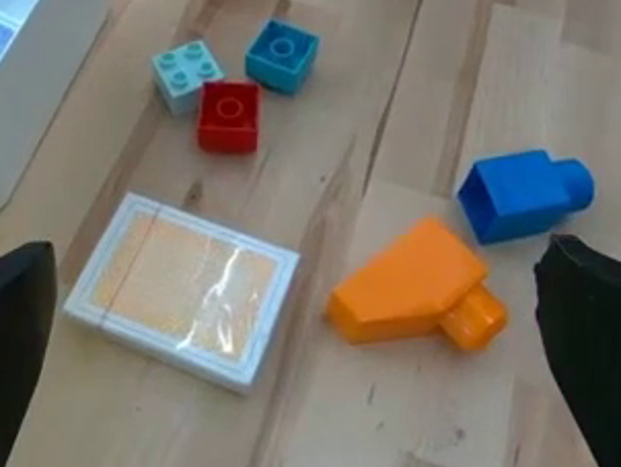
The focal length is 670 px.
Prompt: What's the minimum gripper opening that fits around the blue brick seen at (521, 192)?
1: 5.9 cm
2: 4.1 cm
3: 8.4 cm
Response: 2

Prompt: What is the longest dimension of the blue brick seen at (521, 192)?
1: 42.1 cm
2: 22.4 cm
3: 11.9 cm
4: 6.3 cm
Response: 4

